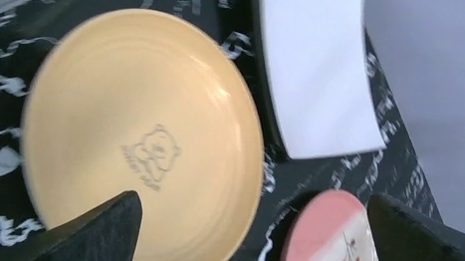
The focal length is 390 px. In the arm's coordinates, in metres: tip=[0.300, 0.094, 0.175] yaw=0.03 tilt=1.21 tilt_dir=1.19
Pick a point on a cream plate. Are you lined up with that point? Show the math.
Cream plate: pixel (137, 107)
Where the gripper would land if lowered vertically: (77, 205)
Gap right in the image ≈ 0.033 m
Gap up in the image ≈ 0.074 m
Image right, in the arm's axes = (cos(yaw), sin(yaw)) = (cos(0.03), sin(0.03)) = (1.000, 0.030)
Image up, in the arm's axes = (-sin(yaw), cos(yaw)) = (-0.030, 1.000)
Move = gap right × image right + gap up × image up = 0.033 × (1.000, 0.030) + 0.074 × (-0.030, 1.000) = (0.031, 0.075) m
New position = tip + move = (0.300, 0.094) + (0.031, 0.075) = (0.331, 0.169) m
Distance to move = √(0.031² + 0.075²) = 0.081 m
Lined up (within 0.02 m)? 0.081 ≥ 0.02, so no
